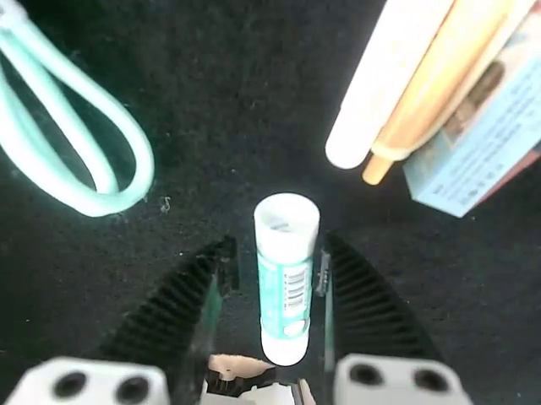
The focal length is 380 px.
What's the range from the camera to the white pen seen at x=380, y=84?
101 millimetres.
In terms of distance to the camera, which is greater: point x=275, y=59 or point x=17, y=319?
Point x=17, y=319.
Work out how far point x=318, y=60 is from the camera's viewpoint.
103 millimetres.
What depth would a depth sensor at the camera report for point x=285, y=305?
149 millimetres.
what's the real distance the white pen seen at x=380, y=84 to point x=275, y=59
29 millimetres.
I need the actual distance from point x=148, y=95 to point x=17, y=319, not the on-screen one.
157 millimetres.
